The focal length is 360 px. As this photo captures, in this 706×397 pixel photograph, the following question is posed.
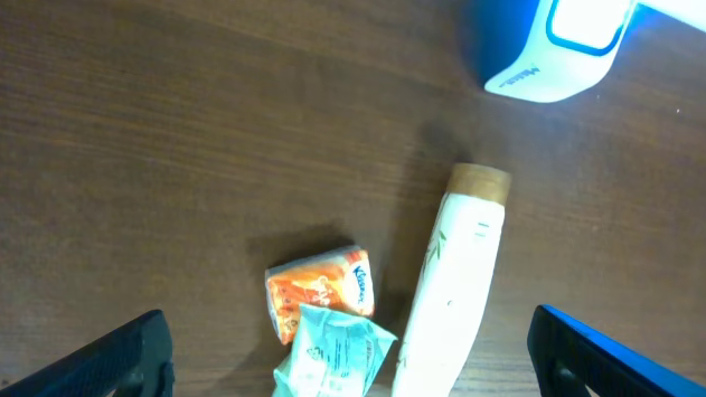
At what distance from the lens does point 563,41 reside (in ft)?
0.881

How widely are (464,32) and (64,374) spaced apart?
34.8cm

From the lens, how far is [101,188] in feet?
0.766

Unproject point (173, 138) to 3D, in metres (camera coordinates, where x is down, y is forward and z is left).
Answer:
(-0.041, 0.247, 0.122)

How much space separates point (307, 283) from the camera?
0.253m

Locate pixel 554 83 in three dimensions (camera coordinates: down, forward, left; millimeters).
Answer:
(-96, 301, -168)

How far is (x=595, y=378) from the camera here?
0.071 metres

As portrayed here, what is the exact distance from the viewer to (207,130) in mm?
254

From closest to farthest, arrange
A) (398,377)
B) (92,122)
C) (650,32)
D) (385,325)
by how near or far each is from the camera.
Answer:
(92,122), (398,377), (385,325), (650,32)

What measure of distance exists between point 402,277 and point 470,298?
57 millimetres

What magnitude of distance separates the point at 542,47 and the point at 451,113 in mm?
83

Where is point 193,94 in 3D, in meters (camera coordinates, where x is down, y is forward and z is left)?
(-0.072, 0.250, 0.111)

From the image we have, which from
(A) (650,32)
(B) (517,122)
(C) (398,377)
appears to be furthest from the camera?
(A) (650,32)

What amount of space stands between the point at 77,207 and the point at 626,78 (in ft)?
1.702

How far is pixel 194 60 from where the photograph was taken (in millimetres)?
250

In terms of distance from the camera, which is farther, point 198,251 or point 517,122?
point 517,122

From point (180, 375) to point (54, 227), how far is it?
12.8 centimetres

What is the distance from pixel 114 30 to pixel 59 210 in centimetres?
12.1

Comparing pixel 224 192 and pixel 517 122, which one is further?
pixel 517 122

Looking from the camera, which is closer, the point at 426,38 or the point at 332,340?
the point at 332,340

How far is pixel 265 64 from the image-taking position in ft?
0.872

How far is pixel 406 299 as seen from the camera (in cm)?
31.0

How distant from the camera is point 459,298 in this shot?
286 mm
